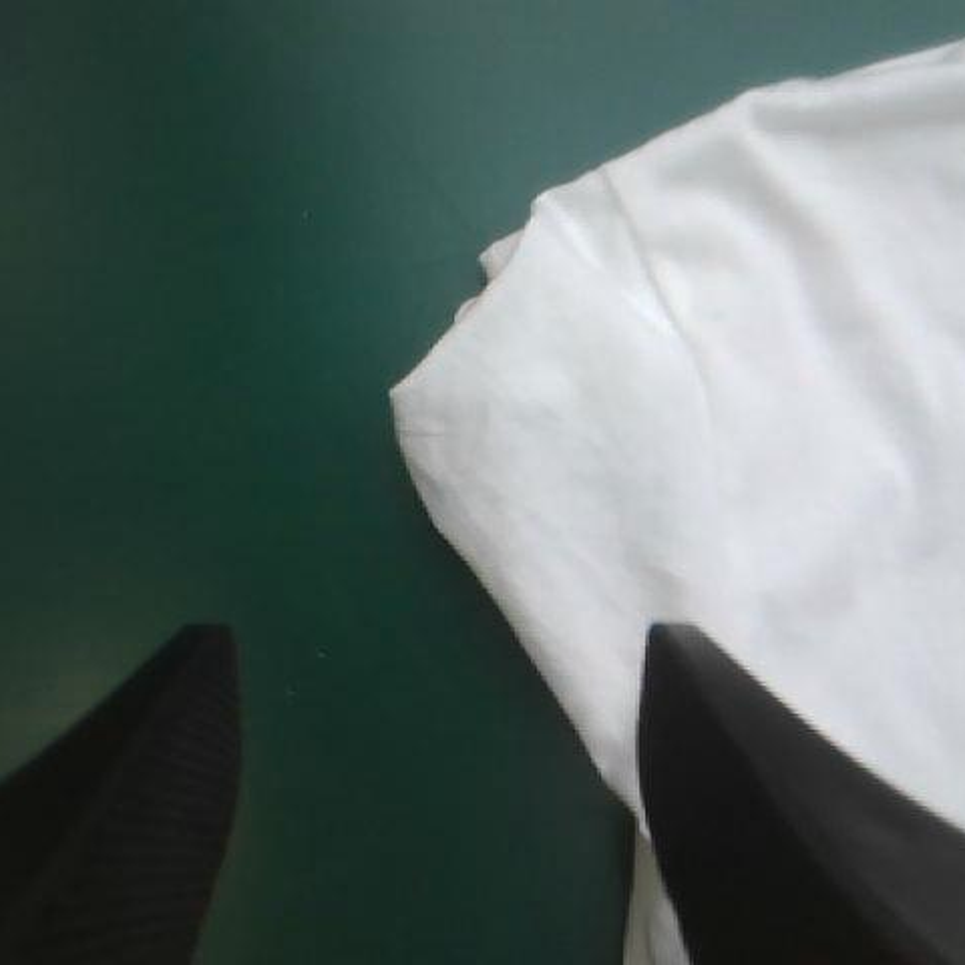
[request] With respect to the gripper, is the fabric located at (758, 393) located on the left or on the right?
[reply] To grasp the fabric located at (758, 393), the jaws have to slide right.
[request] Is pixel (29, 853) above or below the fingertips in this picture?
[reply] In the picture, pixel (29, 853) is below the fingertips.
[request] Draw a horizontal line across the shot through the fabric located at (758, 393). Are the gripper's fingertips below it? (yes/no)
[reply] Yes.
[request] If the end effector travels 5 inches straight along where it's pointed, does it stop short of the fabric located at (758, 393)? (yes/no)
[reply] yes
